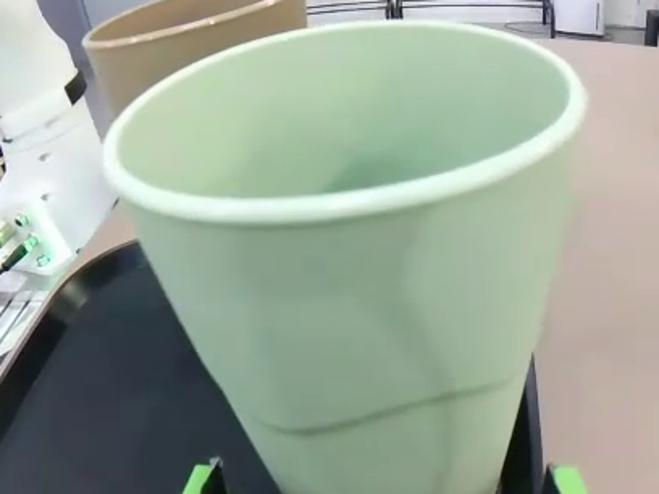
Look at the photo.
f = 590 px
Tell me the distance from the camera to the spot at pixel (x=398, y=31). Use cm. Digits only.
12.9
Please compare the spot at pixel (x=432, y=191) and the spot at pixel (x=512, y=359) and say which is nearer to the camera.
spot at pixel (x=432, y=191)
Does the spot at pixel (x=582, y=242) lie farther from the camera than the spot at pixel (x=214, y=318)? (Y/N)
Y
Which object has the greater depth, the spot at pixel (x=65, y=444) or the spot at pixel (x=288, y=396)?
spot at pixel (x=65, y=444)
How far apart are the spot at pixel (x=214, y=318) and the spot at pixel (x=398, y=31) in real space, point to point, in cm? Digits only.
8.2
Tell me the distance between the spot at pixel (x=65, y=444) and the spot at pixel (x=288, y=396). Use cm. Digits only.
20.2
